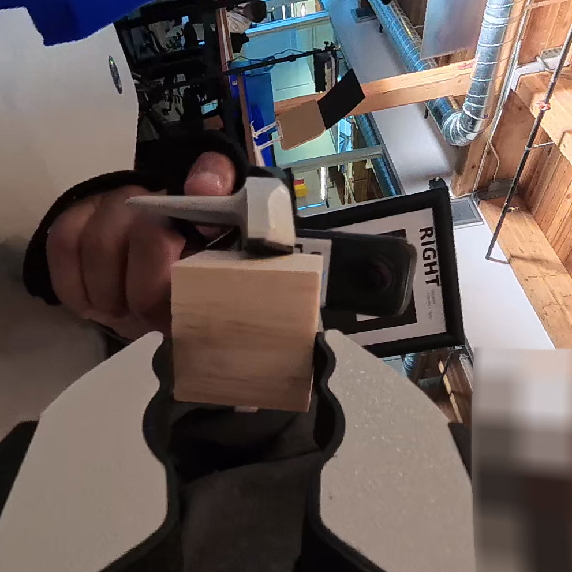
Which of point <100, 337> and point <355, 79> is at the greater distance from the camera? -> Point <355, 79>.
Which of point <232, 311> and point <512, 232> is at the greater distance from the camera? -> Point <512, 232>.
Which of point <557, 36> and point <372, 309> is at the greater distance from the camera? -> Point <557, 36>.
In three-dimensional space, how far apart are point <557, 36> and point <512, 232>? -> 1.56 m.
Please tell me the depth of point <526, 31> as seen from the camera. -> 4.35 m.
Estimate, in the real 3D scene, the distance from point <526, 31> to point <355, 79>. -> 2.56 m.
